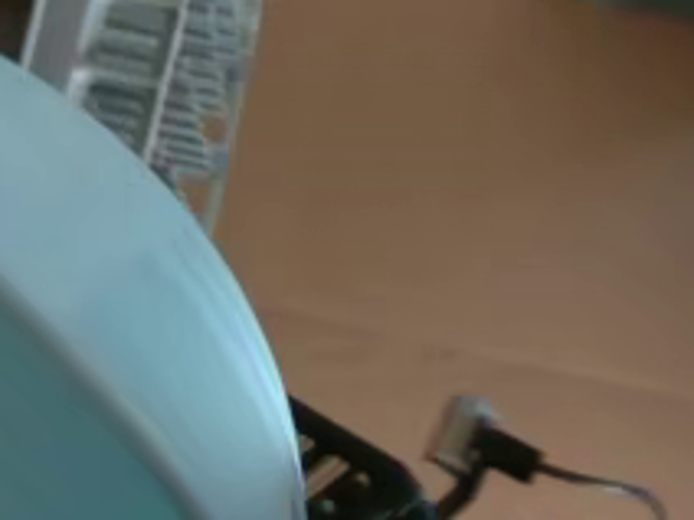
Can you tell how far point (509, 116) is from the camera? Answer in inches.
~46.9 inches
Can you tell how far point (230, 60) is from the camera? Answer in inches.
~38.1 inches
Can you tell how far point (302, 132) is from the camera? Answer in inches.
~45.4 inches
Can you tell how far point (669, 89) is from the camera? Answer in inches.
~48.2 inches
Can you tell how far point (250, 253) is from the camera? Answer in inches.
~44.7 inches
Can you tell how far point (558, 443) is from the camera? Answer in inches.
~46.4 inches
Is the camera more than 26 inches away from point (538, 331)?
yep
